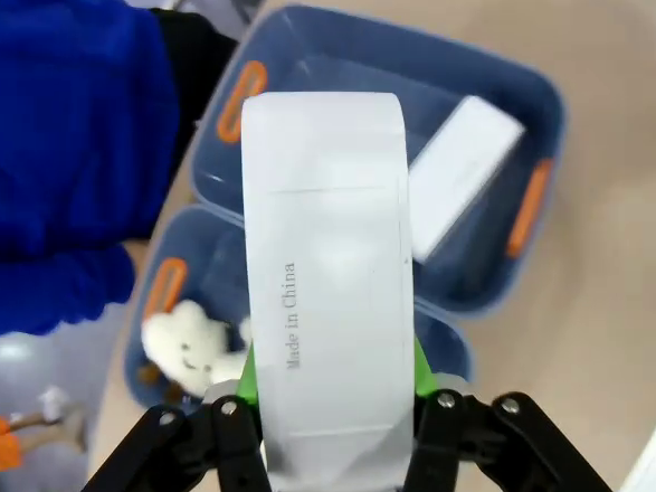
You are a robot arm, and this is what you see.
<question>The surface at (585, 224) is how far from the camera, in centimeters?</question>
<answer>32.9 cm.</answer>
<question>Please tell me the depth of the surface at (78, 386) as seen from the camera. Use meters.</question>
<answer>1.611 m.</answer>
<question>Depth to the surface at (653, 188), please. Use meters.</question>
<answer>0.310 m.</answer>
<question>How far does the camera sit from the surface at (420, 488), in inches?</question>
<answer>3.0 in.</answer>
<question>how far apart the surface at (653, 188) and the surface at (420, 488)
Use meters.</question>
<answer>0.399 m.</answer>
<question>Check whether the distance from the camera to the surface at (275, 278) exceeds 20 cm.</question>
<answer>Nope.</answer>
